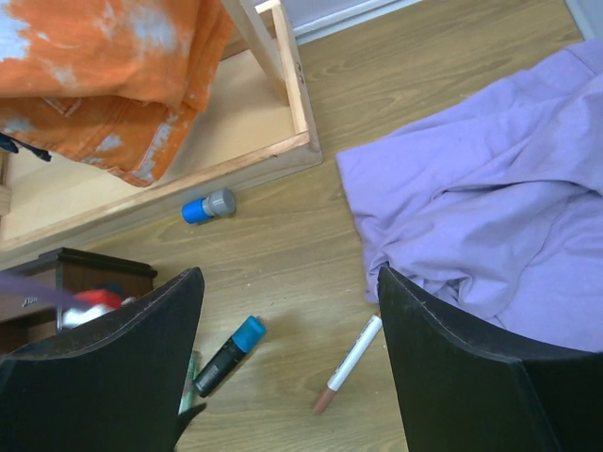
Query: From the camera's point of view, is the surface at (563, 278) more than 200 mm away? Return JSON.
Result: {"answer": true}
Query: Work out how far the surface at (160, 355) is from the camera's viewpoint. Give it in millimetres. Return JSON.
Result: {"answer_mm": 105}
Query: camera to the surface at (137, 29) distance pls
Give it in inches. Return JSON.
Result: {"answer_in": 12.1}
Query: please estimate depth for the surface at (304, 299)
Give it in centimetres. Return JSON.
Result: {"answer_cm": 41.7}
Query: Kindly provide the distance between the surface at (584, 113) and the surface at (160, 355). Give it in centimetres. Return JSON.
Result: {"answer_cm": 39.5}
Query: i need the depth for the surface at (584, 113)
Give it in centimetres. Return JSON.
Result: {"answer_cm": 33.0}
